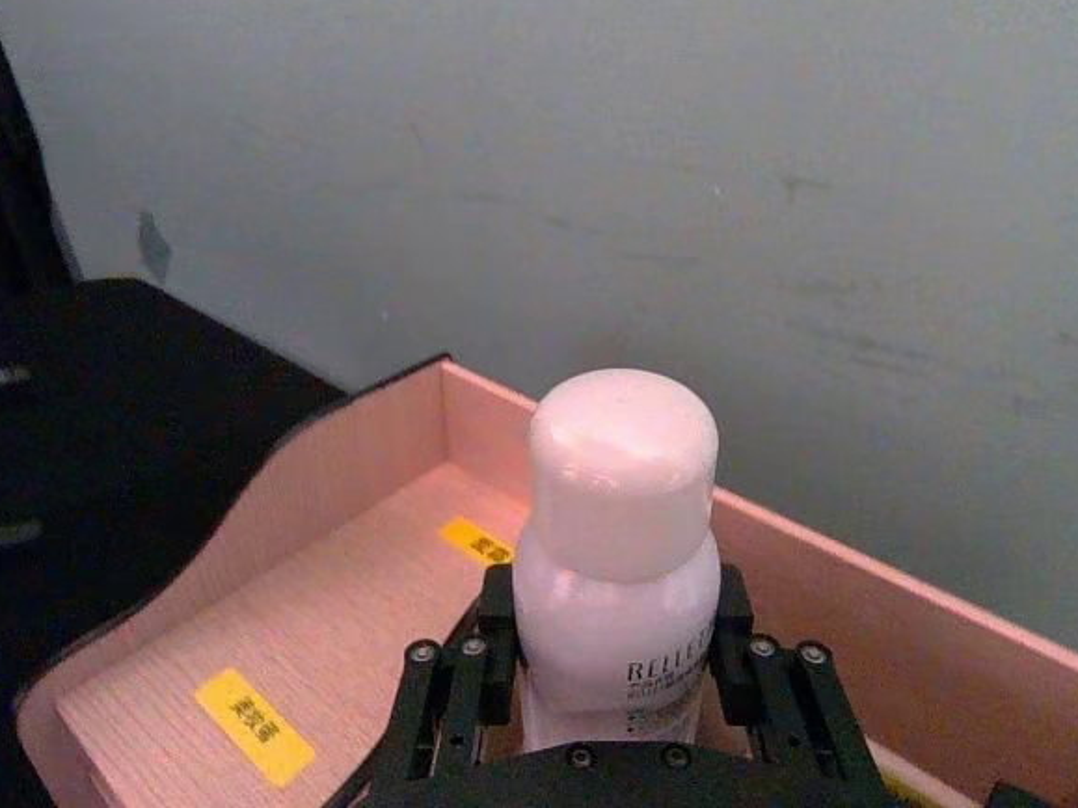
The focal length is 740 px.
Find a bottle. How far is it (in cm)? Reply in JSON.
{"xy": [617, 557], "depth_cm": 12.6}
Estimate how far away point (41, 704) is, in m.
0.232
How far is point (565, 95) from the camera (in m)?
0.343
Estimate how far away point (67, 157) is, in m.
0.741
